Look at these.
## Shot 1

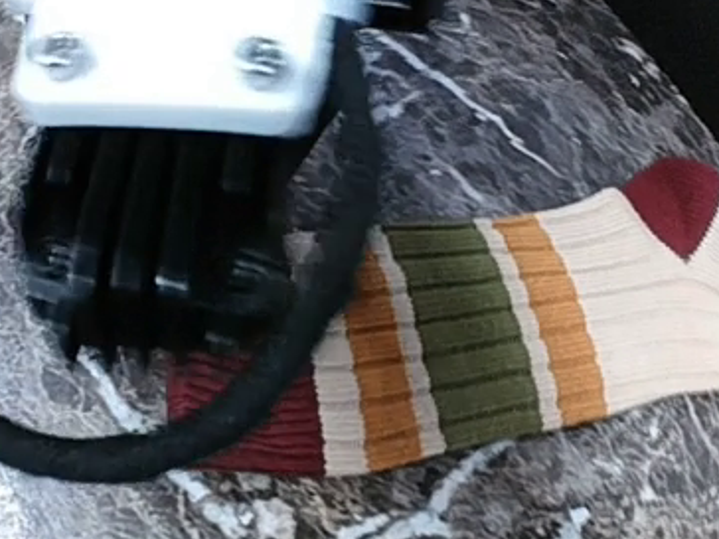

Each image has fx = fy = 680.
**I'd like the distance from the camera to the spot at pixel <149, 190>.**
7.3 centimeters.

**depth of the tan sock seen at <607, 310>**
21.4 centimeters.

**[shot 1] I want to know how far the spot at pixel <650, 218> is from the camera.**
23.0 centimeters.

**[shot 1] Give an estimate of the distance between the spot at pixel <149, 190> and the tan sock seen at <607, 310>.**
17.7 centimeters.

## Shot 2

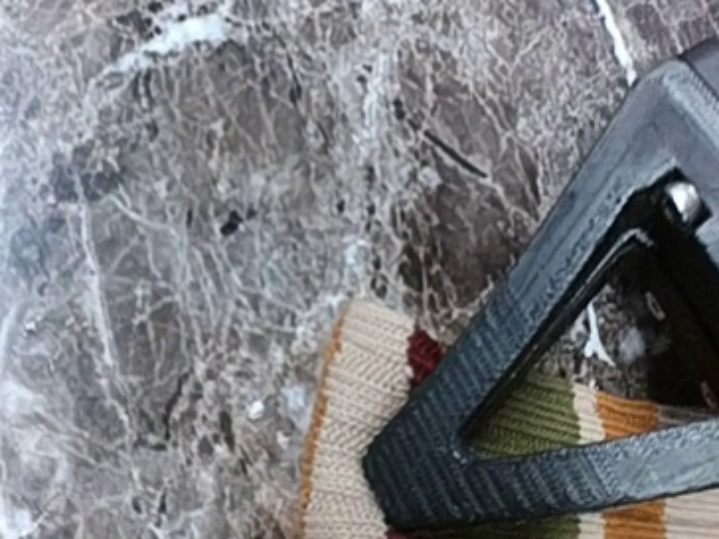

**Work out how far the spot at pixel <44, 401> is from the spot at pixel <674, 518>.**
12.8 centimeters.

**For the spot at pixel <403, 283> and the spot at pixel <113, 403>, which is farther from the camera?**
The spot at pixel <403, 283>.

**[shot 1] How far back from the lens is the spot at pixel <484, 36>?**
27.8 centimeters.

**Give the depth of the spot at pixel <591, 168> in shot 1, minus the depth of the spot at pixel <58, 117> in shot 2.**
12.8 centimeters.

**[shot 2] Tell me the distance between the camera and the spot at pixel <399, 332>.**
11.6 centimeters.

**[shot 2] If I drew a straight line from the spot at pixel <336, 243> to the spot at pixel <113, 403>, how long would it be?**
5.2 centimeters.

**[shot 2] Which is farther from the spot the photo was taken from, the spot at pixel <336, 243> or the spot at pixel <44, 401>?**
The spot at pixel <336, 243>.

